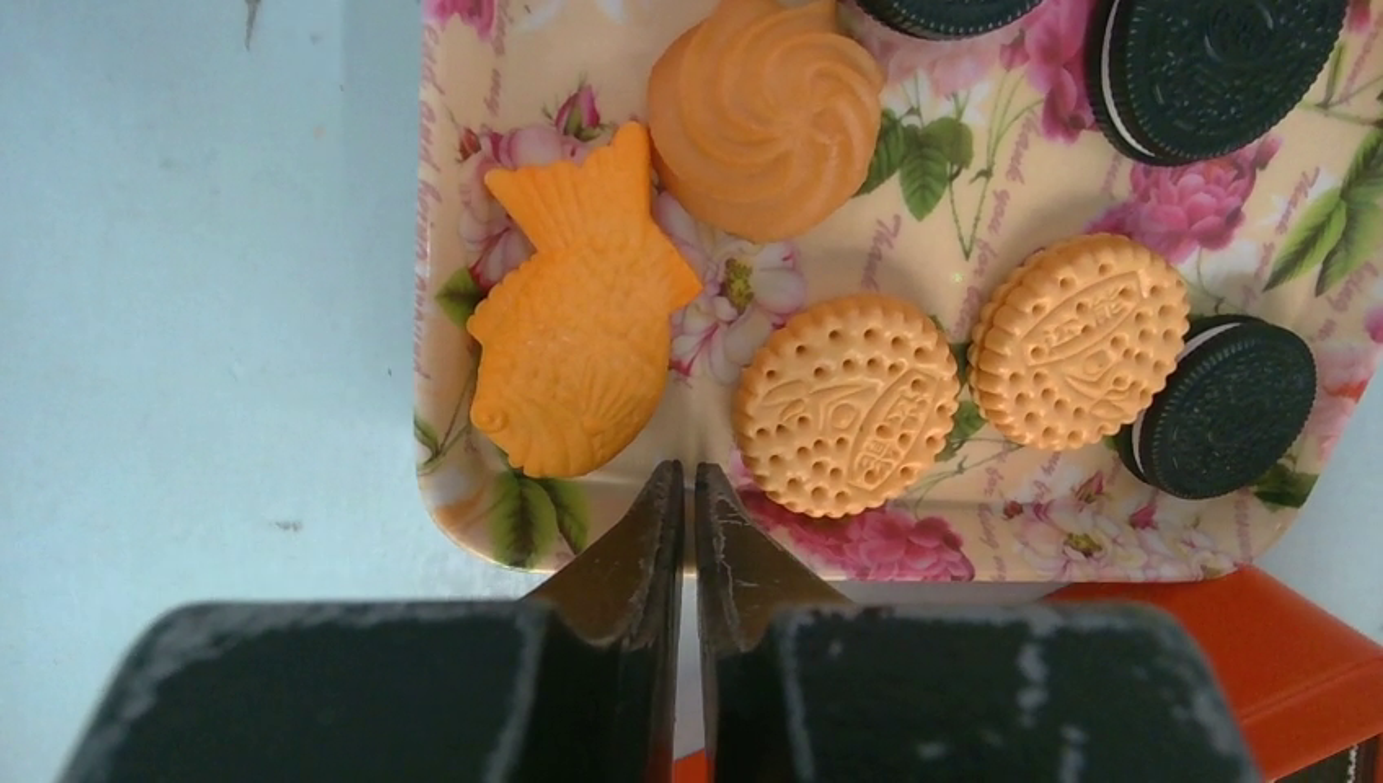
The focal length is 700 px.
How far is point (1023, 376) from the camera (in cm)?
14.7
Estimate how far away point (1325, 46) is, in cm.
13.1
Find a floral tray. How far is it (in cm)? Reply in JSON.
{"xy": [1000, 178], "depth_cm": 14.1}
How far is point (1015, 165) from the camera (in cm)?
14.1
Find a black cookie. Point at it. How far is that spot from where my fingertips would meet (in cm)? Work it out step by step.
Where the fingertips would meet: at (688, 477), depth ≈ 14.9 cm
Black cookie: at (1217, 428), depth ≈ 16.3 cm
Forward = object depth - fingertip depth = 16.3 - 14.9 = 1.4 cm
Right of the fingertips ≈ 12.4 cm
Down from the fingertips ≈ -1.0 cm
Total distance = √(forward² + right² + down²) = √(1.4² + 12.4² + (-1.0)²) = 12.5 cm
